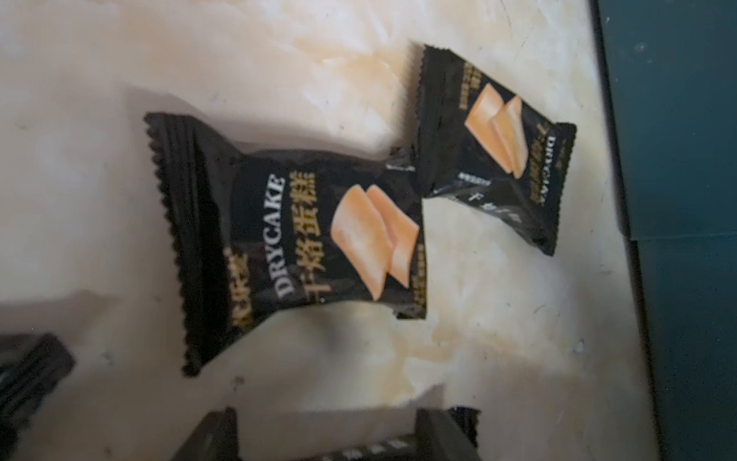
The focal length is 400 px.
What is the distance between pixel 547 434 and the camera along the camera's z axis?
182mm

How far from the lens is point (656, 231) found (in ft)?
0.742

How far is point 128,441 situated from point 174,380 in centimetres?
1.4

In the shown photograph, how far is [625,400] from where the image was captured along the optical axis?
0.227 meters

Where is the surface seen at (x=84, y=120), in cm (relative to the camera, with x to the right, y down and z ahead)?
(-6.5, -2.4, 8.3)

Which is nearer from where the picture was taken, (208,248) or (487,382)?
(208,248)

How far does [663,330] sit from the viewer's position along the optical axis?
0.232 meters

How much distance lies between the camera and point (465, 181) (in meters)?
0.136

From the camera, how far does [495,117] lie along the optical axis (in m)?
0.142

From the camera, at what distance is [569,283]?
0.204 meters

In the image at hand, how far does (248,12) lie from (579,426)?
211 mm

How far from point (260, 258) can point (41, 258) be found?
4.6 centimetres

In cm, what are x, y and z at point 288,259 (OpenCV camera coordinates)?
(-1.9, 0.6, 9.4)

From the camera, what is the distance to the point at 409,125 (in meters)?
0.147

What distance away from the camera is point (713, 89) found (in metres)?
0.202

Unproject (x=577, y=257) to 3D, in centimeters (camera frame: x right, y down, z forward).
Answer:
(10.0, 1.1, 21.0)

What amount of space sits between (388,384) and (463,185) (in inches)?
2.57

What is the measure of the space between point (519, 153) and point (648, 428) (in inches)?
7.16

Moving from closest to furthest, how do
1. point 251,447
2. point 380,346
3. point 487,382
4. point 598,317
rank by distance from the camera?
1. point 251,447
2. point 380,346
3. point 487,382
4. point 598,317

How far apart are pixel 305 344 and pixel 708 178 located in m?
0.206

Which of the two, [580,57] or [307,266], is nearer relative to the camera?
[307,266]

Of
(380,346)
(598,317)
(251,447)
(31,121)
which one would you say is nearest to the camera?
(31,121)

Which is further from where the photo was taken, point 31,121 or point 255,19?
point 255,19
